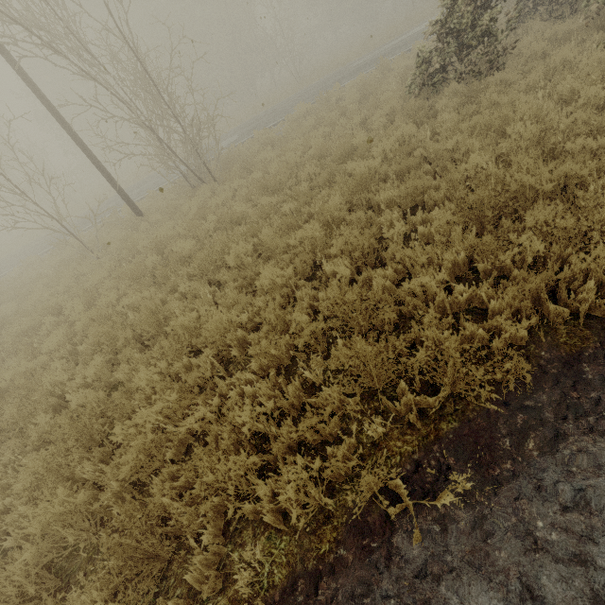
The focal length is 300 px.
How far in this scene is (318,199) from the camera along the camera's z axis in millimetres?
7000

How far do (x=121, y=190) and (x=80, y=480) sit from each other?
36.6 ft

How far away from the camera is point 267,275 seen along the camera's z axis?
5.02 m

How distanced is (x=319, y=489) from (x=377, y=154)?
23.1 ft

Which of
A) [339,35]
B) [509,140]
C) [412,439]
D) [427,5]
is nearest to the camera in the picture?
[412,439]

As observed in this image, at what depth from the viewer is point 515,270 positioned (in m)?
3.56

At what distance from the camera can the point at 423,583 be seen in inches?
90.3

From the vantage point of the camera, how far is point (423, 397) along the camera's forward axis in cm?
294

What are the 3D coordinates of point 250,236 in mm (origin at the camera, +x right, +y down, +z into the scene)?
(-1196, -1525, 7020)

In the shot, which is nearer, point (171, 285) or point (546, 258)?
point (546, 258)

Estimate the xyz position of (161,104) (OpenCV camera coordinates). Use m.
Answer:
(-5.23, -7.32, 11.19)

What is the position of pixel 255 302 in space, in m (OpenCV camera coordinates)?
(-0.79, 0.01, 5.09)

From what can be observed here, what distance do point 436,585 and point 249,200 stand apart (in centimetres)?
937

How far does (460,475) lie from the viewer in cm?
250

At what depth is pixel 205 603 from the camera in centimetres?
270

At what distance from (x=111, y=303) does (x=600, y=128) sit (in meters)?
10.3

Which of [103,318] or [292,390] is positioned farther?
[103,318]

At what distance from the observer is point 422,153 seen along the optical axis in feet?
22.5

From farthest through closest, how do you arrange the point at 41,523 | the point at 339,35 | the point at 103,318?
the point at 339,35
the point at 103,318
the point at 41,523

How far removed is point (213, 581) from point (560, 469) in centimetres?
308

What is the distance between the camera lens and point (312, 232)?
5.67 meters

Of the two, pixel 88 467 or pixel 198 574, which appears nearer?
pixel 198 574
